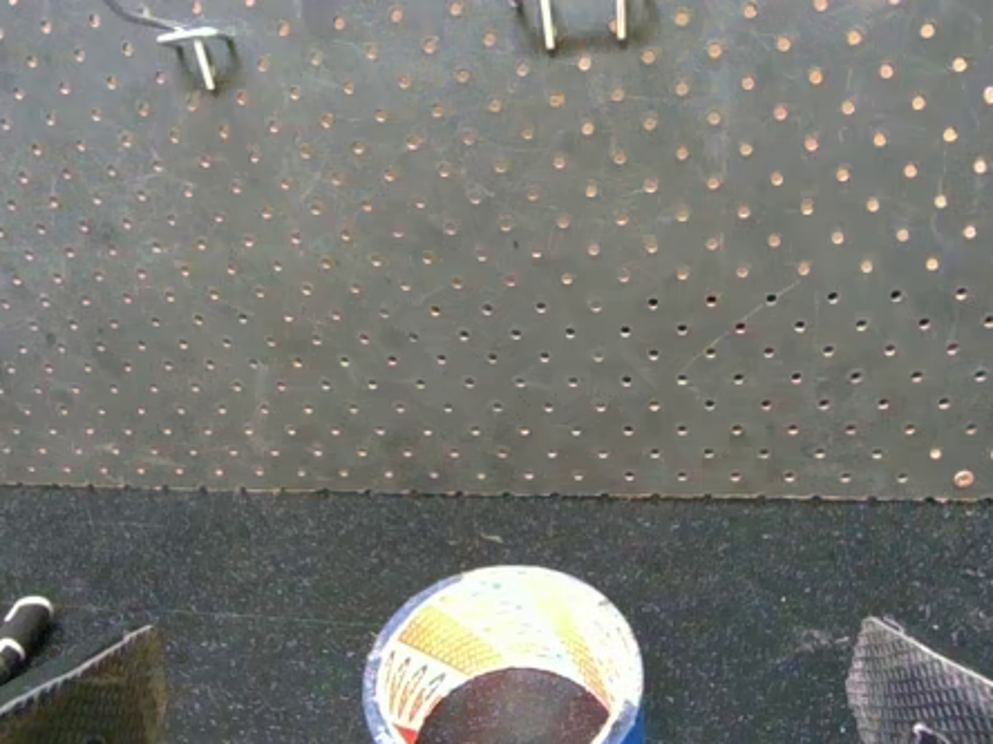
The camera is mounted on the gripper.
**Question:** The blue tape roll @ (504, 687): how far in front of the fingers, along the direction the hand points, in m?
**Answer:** Approximately 0.125 m

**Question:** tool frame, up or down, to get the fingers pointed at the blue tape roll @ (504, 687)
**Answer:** Down

